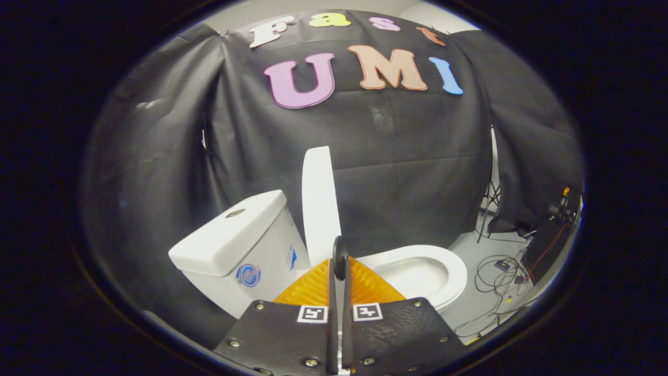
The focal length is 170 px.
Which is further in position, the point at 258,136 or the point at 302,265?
the point at 258,136

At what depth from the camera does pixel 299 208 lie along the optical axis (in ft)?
2.548

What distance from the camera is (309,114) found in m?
0.658

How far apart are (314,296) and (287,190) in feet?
2.316

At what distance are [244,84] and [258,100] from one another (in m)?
0.156

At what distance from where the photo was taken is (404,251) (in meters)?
0.508

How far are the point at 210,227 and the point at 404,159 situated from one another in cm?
75.9

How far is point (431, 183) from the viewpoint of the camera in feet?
2.461

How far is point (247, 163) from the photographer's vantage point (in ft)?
2.215

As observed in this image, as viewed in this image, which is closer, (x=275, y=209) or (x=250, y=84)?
(x=275, y=209)

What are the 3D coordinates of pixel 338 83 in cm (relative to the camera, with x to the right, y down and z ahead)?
(0.4, -56.7, 60.6)

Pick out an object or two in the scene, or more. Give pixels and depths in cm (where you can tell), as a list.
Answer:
- tank [245,245]: 19.9 cm
- seat ring [445,263]
- flush button [235,212]

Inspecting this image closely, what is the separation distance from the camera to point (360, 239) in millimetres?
828

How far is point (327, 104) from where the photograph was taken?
64.5 cm

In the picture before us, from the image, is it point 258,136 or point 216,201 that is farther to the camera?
point 258,136

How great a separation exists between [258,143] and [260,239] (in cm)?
59.2

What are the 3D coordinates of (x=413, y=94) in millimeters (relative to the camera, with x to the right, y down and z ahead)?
(363, -551, 629)

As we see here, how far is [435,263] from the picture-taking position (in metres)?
0.444
